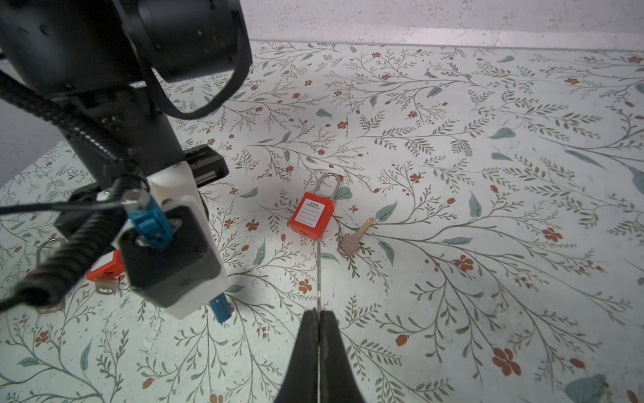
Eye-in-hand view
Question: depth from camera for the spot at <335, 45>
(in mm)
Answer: 501 mm or so.

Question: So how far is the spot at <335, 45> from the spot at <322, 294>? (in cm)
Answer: That's roughly 48.6 cm.

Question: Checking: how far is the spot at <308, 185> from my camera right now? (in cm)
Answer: 31.2 cm, roughly.

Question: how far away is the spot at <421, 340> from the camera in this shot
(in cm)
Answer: 19.9 cm.

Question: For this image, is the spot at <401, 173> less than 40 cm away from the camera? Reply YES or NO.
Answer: YES

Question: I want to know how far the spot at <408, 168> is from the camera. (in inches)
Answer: Its depth is about 11.7 in.

